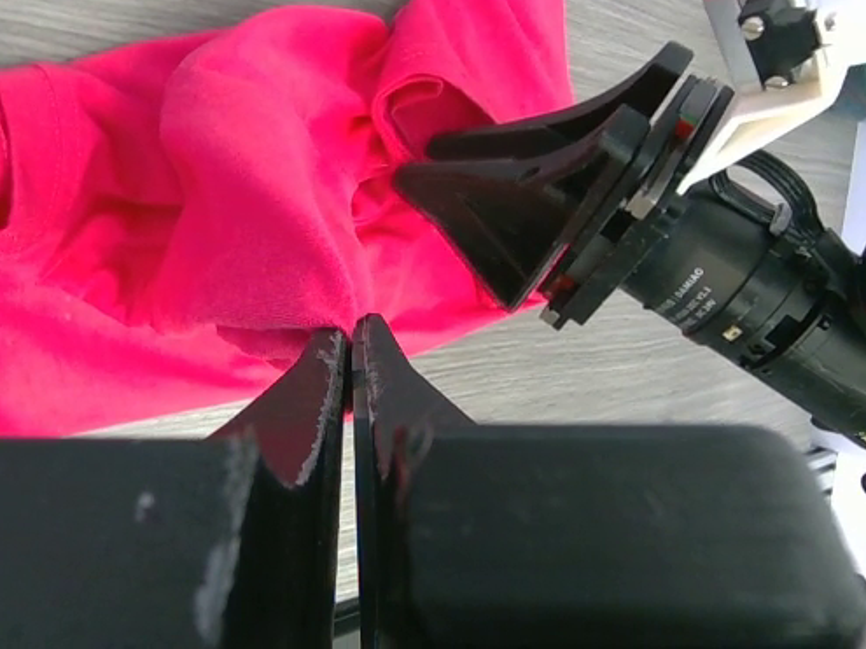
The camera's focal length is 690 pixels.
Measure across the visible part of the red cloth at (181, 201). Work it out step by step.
True size ≈ 16.0 cm
Opposite edges: (153, 42), (217, 403)
Apparent size = √((217 − 153)² + (403 − 42)²) = 367 px
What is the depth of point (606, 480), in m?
0.033
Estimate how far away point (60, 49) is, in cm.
26.5
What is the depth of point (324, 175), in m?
0.309
